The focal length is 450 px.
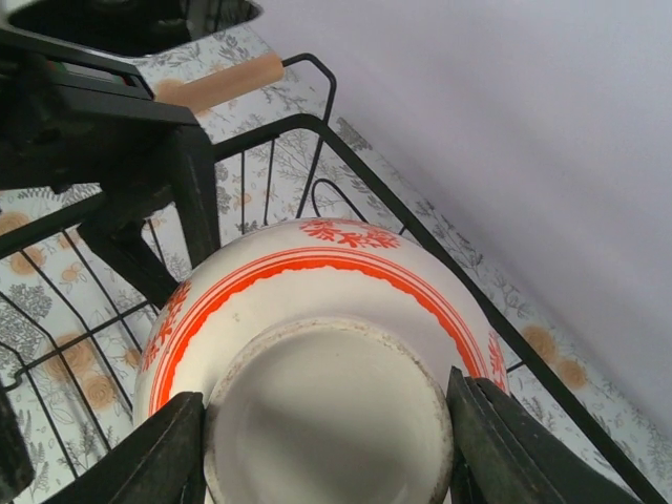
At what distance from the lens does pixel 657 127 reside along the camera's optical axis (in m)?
0.294

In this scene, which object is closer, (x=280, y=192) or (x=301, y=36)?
(x=280, y=192)

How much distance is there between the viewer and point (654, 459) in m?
0.423

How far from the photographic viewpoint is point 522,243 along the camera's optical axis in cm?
44.0

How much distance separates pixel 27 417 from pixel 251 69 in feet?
1.045

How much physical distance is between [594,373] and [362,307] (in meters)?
0.444

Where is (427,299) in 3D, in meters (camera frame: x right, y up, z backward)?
(0.022, -0.011, -0.109)

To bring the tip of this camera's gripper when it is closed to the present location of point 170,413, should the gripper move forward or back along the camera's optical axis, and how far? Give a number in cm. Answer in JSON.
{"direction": "back", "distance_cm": 1.8}

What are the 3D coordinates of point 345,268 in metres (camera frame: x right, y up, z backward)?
(0.002, -0.004, -0.108)

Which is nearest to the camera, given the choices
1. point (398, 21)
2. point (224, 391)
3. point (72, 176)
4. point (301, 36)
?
point (224, 391)

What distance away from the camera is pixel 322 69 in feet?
1.702

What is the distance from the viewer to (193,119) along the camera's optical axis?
16.4 centimetres

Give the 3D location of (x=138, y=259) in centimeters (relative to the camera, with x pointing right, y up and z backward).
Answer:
(-7.8, -0.3, -17.3)

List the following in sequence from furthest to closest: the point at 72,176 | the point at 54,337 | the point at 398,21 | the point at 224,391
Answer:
the point at 398,21 → the point at 54,337 → the point at 72,176 → the point at 224,391

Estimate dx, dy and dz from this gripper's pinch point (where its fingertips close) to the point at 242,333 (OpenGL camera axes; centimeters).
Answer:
(-1.8, 1.7, -0.4)

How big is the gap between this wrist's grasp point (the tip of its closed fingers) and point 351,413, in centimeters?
0.9

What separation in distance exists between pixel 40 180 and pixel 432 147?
1.256 ft

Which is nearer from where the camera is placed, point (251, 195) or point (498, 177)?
point (498, 177)

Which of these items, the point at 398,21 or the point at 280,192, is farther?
the point at 280,192

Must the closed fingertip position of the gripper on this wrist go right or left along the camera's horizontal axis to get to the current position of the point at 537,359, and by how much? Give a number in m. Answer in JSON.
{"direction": "right", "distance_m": 0.127}

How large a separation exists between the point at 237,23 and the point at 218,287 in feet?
0.238

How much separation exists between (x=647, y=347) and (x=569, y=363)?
0.074m

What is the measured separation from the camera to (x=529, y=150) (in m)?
0.376

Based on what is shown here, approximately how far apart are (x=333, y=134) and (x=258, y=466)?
0.283 metres

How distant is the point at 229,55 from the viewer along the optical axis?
0.577 meters

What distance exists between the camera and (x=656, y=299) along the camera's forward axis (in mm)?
362

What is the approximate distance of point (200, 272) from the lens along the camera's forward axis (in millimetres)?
119
